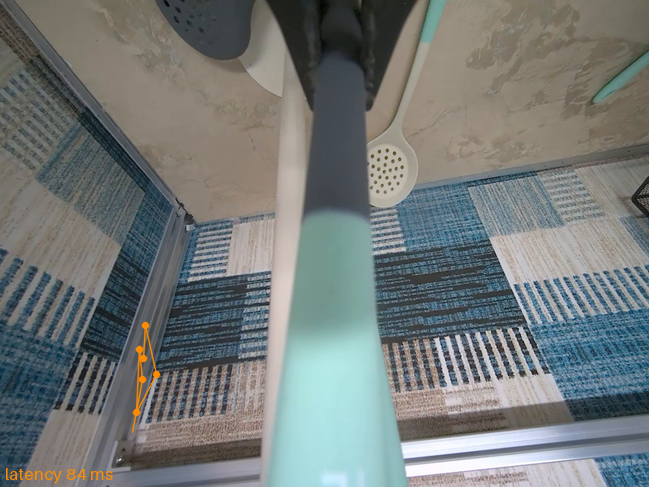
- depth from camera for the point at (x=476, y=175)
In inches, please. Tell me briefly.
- It's 19.2in away.
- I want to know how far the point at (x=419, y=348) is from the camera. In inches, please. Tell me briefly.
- Looks like 14.9in.
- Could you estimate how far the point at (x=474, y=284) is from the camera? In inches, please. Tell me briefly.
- Somewhere near 16.3in.
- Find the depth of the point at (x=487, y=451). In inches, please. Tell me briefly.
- The point at (x=487, y=451) sits about 11.0in away.
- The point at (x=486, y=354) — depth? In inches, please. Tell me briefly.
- That's 14.1in.
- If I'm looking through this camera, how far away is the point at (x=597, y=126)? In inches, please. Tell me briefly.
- It's roughly 16.1in from the lens.
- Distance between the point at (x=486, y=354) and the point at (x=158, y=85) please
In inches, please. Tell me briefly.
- I'd say 21.1in.
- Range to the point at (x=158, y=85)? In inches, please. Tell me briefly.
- 14.0in from the camera.
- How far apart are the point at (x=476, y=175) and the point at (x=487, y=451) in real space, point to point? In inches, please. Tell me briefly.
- Approximately 15.8in.
